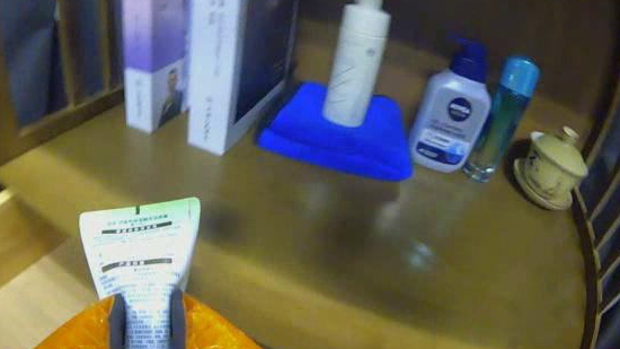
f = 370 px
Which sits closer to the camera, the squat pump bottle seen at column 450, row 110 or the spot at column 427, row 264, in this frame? the spot at column 427, row 264
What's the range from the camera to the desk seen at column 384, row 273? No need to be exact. 225 millimetres
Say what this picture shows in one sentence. A gripper holds a white printed tube in front of a wooden surface with books, bottles, a blue cloth and a lidded cup on it.
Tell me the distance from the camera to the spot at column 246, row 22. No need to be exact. 234 millimetres
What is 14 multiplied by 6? 84
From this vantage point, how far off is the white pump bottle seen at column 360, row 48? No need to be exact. 305 millimetres
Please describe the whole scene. A gripper with orange and dark parts holds a white tube covered in printed text over a brown wooden surface. Toward the back stand two books, a white bottle on a folded blue cloth, a white bottle with a dark blue pump, a blue-green bottle and a small lidded cup on a saucer. Wooden slats can be seen at the sides.
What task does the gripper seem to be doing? Moving a printed tube
